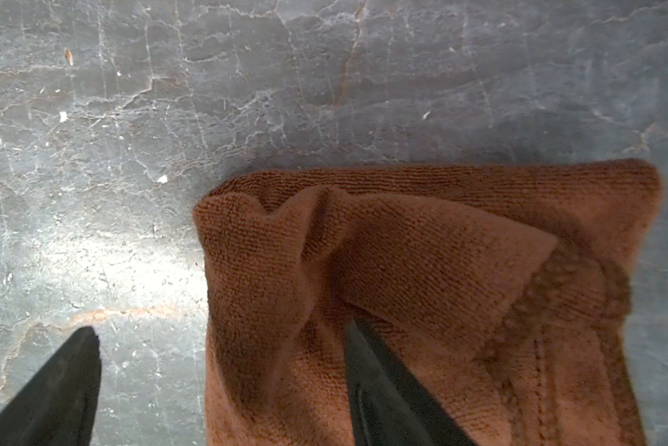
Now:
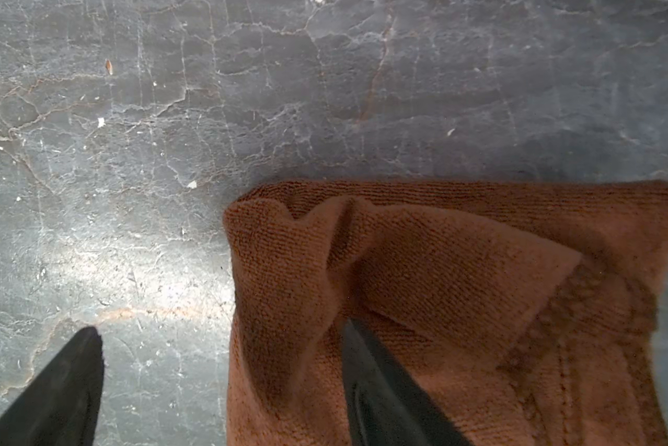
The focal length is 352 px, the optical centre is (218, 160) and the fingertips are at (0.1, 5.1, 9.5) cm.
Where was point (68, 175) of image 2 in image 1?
[31, 173]
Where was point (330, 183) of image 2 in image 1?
[304, 172]
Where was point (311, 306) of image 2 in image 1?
[285, 303]
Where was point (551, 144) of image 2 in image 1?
[526, 124]
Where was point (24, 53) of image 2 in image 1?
out of view
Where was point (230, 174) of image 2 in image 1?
[202, 167]
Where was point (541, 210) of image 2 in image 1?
[517, 193]
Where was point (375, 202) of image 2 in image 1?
[350, 191]
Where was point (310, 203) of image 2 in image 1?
[284, 195]
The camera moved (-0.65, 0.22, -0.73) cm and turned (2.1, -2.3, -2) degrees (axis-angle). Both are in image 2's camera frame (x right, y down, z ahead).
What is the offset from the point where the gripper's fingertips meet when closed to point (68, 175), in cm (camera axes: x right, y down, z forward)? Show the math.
In image 1: (31, 173)
Lens distortion: small
Without the rotation = (31, 173) rotated by (-2.1, 2.3, 2) degrees = (48, 179)
Parallax in x = 48 - 68 = -20 px
Pixels from centre = 48 - 218 = -170 px
Depth = (focal length * move right - pixels from centre * move ahead) / parallax = (352 * (-0.65) - (-170) * (-0.73)) / (-20) = (-228.8 - 124.1) / (-20) = -352.9 / (-20) = 17.6 cm
Right of the camera = (x - centre x) * depth / focal length = (68 - 218) * 17.6 / 352 = -7.5 cm
Down from the camera = (y - centre y) * depth / focal length = (175 - 160) * 17.6 / 352 = 0.8 cm
Offset = (right, down, depth) - fingertips = (-7.5, 0.8, 17.6) - (0.1, 5.1, 9.5) = (-7.6, -4.3, 8.1) cm
Between the fingers? no
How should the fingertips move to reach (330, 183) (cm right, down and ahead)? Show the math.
In image 1: (304, 172)
Lens distortion: small
Without the rotation = (304, 172) rotated by (-2.1, 2.3, 2) degrees = (319, 188)
Parallax in x = 319 - 330 = -11 px
Pixels from centre = 319 - 218 = 101 px
Depth = (focal length * move right - pixels from centre * move ahead) / parallax = (352 * (-0.65) - 101 * (-0.73)) / (-11) = (-228.8 - (-73.73)) / (-11) = -155.07 / (-11) = 14.1 cm
Right of the camera = (x - centre x) * depth / focal length = (330 - 218) * 14.1 / 352 = 4.5 cm
Down from the camera = (y - centre y) * depth / focal length = (183 - 160) * 14.1 / 352 = 0.9 cm
Offset = (right, down, depth) - fingertips = (4.5, 0.9, 14.1) - (0.1, 5.1, 9.5) = (4.4, -4.2, 4.6) cm
Between the fingers? no
